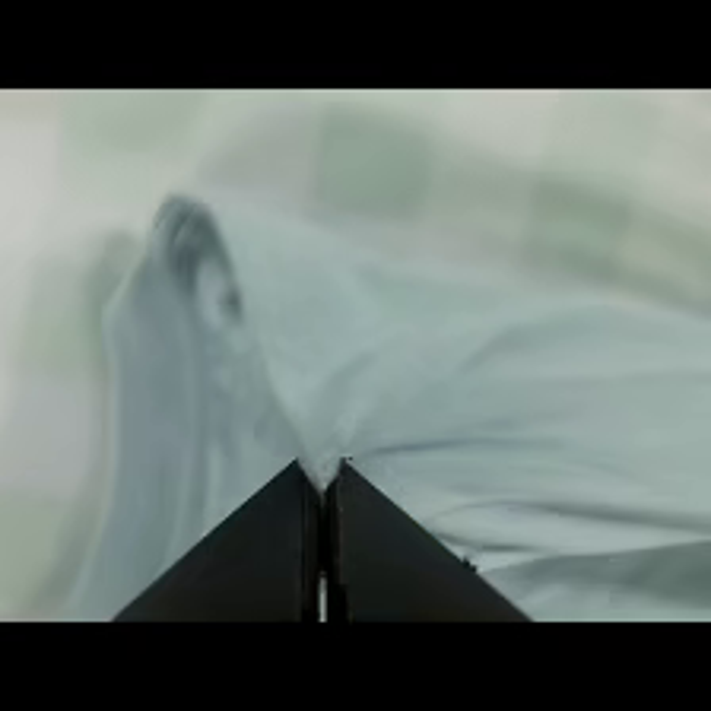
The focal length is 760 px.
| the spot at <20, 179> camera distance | 236 mm |
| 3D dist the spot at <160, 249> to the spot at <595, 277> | 154 mm |
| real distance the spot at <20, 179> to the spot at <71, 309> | 43 mm |
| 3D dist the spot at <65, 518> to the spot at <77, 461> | 20 mm |
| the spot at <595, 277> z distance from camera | 277 mm |
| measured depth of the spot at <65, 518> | 250 mm |
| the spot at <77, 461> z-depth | 249 mm |
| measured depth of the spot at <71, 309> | 243 mm |
